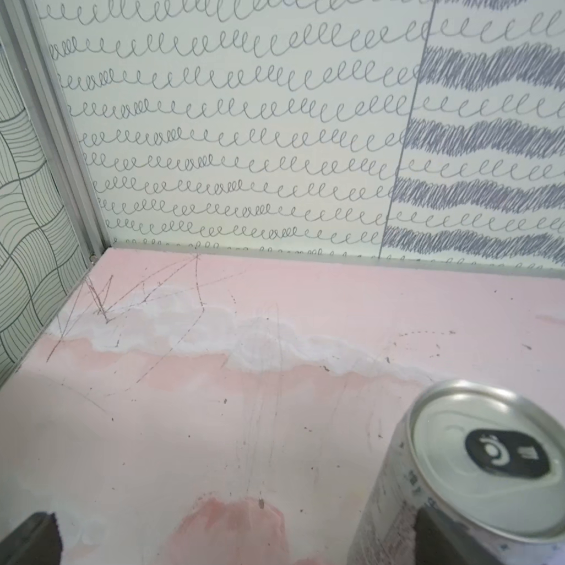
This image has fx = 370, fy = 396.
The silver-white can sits 0.122 meters from the camera.
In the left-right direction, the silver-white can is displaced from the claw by 0.081 meters to the right.
